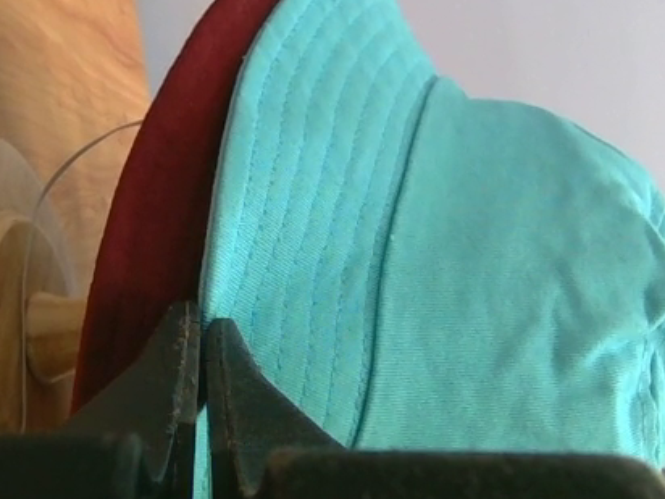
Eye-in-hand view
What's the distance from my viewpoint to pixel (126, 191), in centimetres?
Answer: ~14.5 centimetres.
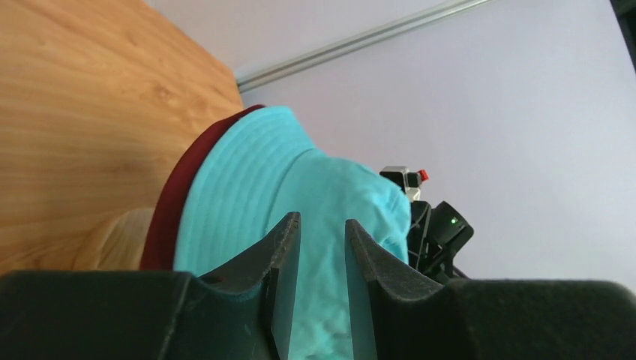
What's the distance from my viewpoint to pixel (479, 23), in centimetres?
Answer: ~81.6 centimetres.
